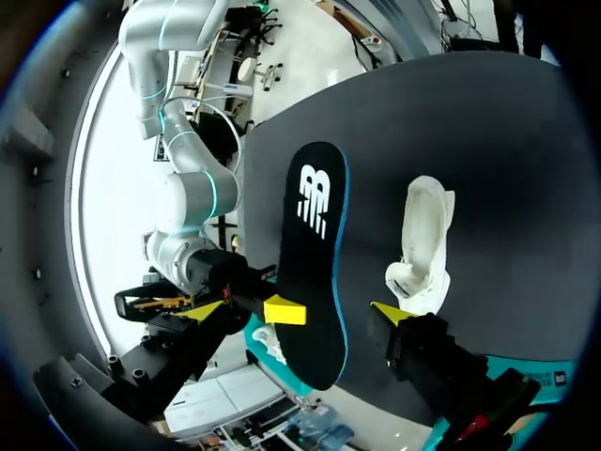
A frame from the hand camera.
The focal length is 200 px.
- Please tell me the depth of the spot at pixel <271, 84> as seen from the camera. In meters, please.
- Approx. 2.00 m
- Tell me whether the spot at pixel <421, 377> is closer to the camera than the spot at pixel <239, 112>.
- Yes
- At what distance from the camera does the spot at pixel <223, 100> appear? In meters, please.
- Approx. 2.84 m
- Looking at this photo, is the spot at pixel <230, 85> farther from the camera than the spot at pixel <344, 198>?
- Yes
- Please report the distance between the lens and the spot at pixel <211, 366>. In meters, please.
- Approx. 2.45 m
